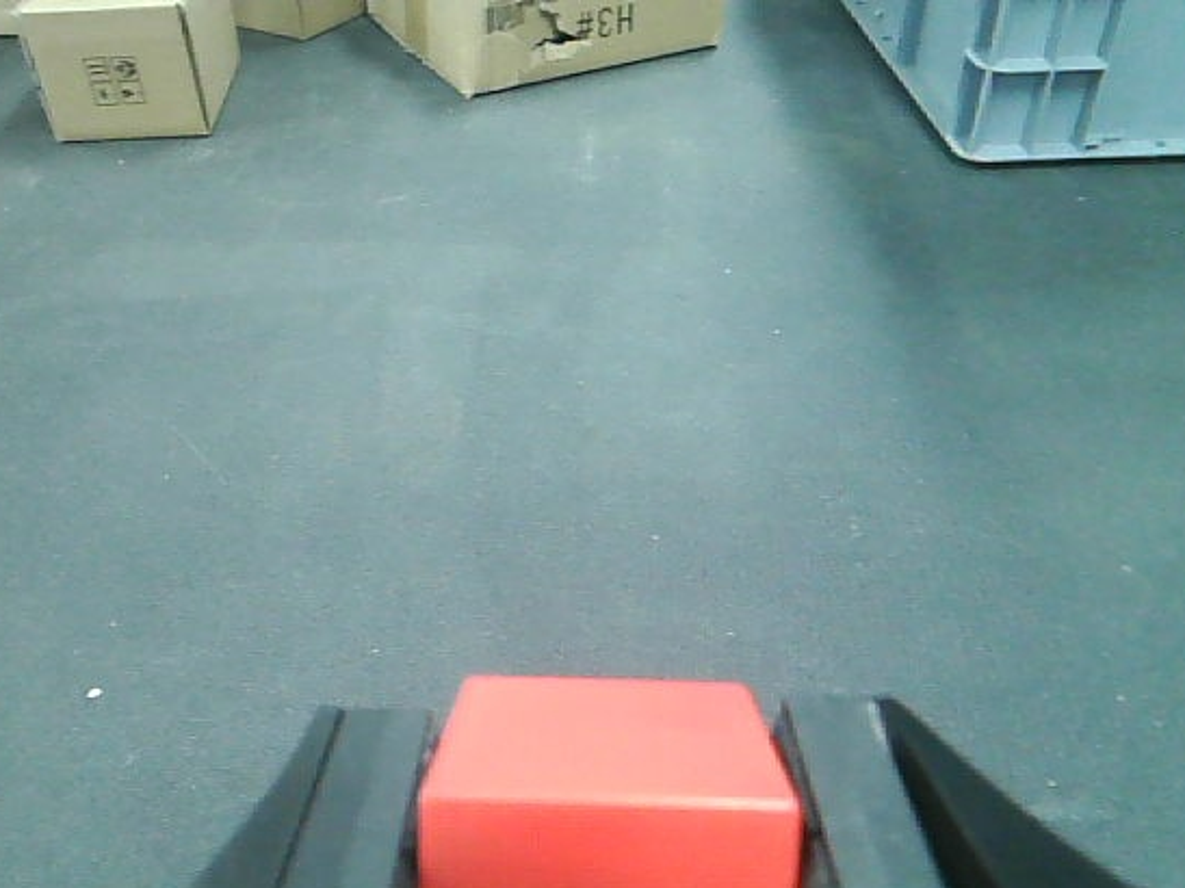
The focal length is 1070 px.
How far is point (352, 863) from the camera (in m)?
0.083
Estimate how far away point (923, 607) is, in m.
0.446
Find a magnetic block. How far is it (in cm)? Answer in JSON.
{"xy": [609, 821], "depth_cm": 9.2}
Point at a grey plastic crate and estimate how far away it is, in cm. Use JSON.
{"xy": [1019, 81], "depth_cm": 70.0}
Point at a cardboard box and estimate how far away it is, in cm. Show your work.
Location: (124, 66)
Edge pixels: (35, 70), (235, 70)
Size in the image = 235 - 35 = 200 px
True size ≈ 15.0 cm
Depth = focal length * true size / size in the image = 1070 * 15.0 / 200 = 80.2 cm
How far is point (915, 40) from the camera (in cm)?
82.3
